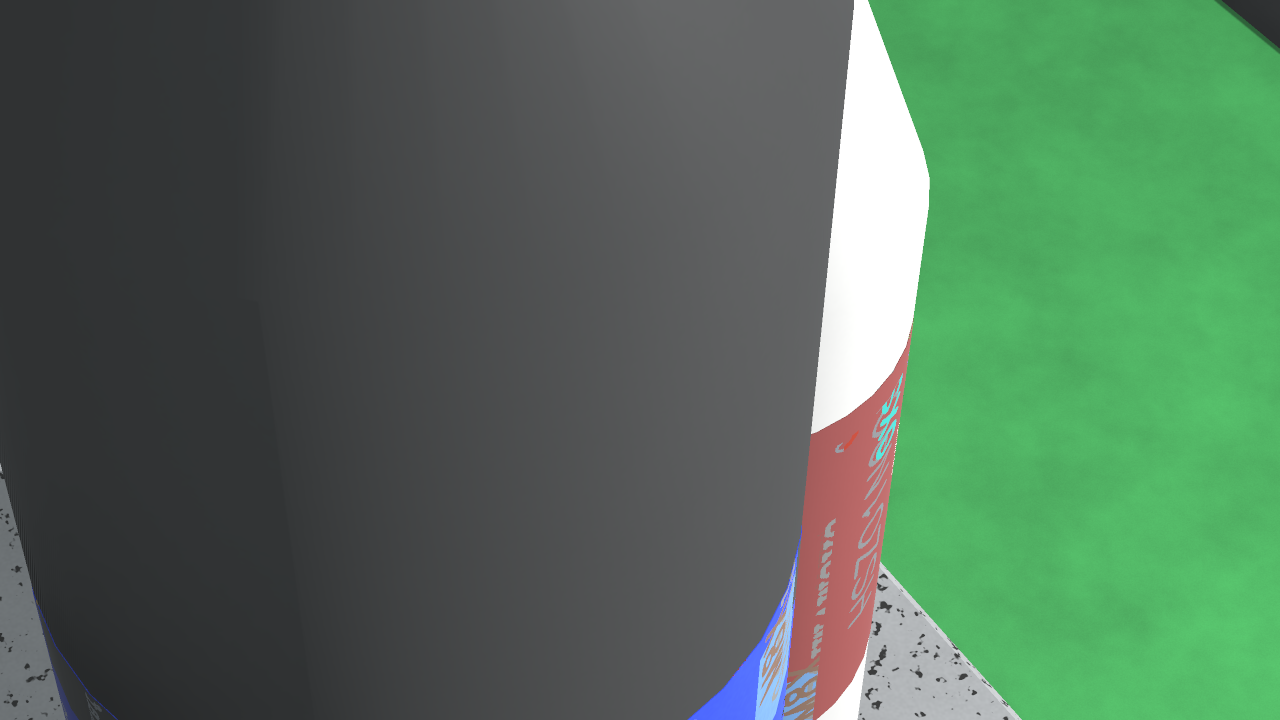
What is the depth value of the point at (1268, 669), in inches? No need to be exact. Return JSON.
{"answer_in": 57}
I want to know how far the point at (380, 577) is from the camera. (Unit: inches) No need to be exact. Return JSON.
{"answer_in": 10}
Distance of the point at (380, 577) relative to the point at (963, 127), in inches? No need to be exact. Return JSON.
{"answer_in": 59}
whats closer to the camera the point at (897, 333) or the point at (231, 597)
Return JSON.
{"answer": "point at (231, 597)"}
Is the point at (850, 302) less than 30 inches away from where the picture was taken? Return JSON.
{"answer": true}
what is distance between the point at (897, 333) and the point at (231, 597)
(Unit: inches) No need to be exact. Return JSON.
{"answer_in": 5}
